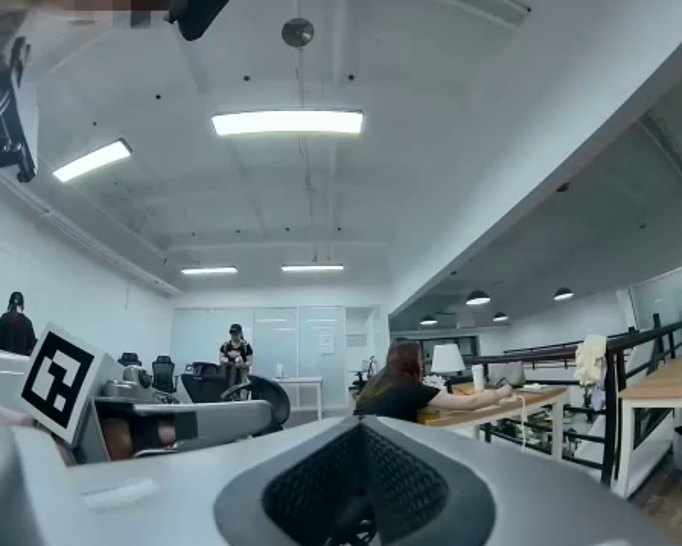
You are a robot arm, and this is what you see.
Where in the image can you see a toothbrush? This photo doesn't show any toothbrush.
How far would I have to move to get from the lamp at column 448, row 358 to the spot at column 529, row 222 in a straight line (feet)? 13.6 ft.
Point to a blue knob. No blue knob in view, so I can't say.
